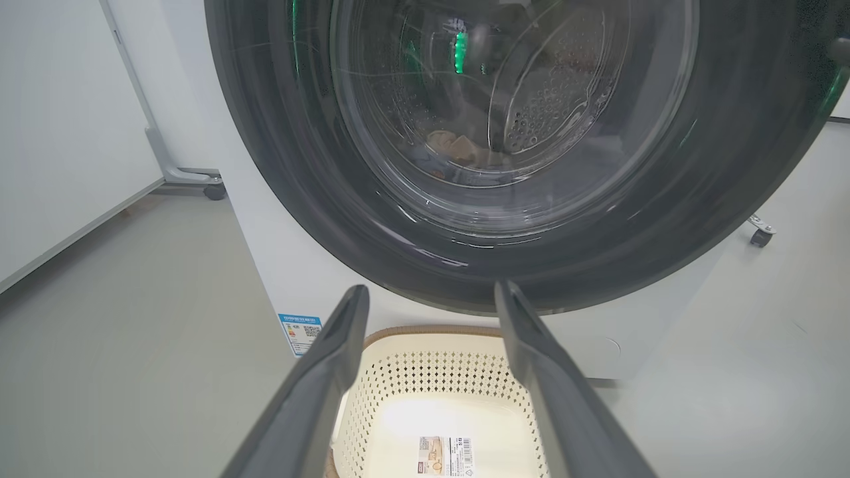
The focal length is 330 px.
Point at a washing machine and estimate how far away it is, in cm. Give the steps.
Location: (465, 143)
Edges: (227, 189), (775, 189)
Apparent span = 775 − 227 = 548 px
Actual span ≈ 55.3 cm
Depth = focal length × actual span / apparent span = 330 × 55.3 / 548 = 33.3 cm
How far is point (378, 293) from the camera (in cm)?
45.1
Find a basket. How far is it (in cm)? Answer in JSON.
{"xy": [438, 397], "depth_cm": 52.5}
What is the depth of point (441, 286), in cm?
39.0
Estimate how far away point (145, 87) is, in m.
0.887
